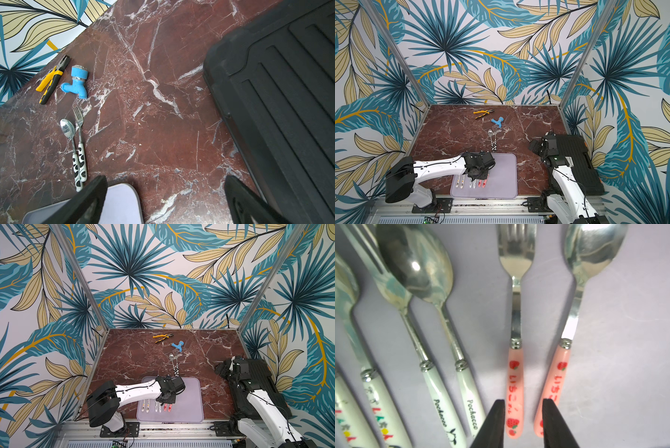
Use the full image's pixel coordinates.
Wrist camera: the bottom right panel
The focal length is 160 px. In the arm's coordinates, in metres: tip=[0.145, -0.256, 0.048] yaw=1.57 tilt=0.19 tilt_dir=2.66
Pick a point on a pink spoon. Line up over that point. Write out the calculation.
Pink spoon: at (576, 307)
Going straight down, the gripper lands at: (520, 377)
Gap right in the image ≈ 0.043 m
Gap up in the image ≈ 0.047 m
Image right, in the arm's axes = (cos(yaw), sin(yaw)) = (cos(1.57), sin(1.57)) = (0.001, 1.000)
Image up, in the arm's axes = (-sin(yaw), cos(yaw)) = (-1.000, 0.001)
Move = gap right × image right + gap up × image up = 0.043 × (0.001, 1.000) + 0.047 × (-1.000, 0.001) = (-0.047, 0.043) m
New position = tip + move = (0.145, -0.256) + (-0.047, 0.043) = (0.098, -0.213) m
Length of the move = √((-0.047)² + 0.043²) = 0.064 m
Lined up to begin with (within 0.02 m)? 0.064 ≥ 0.02, so no
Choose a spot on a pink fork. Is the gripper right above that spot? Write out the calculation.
Pink fork: at (516, 297)
Going straight down, the gripper lands at: (520, 377)
Gap right in the image ≈ -0.001 m
Gap up in the image ≈ 0.055 m
Image right, in the arm's axes = (cos(yaw), sin(yaw)) = (cos(1.57), sin(1.57)) = (0.001, 1.000)
Image up, in the arm's axes = (-sin(yaw), cos(yaw)) = (-1.000, 0.001)
Move = gap right × image right + gap up × image up = -0.001 × (0.001, 1.000) + 0.055 × (-1.000, 0.001) = (-0.055, -0.001) m
New position = tip + move = (0.145, -0.256) + (-0.055, -0.001) = (0.090, -0.257) m
Length of the move = √((-0.055)² + (-0.001)²) = 0.055 m
Lined up (within 0.02 m)? 0.055 ≥ 0.02, so no
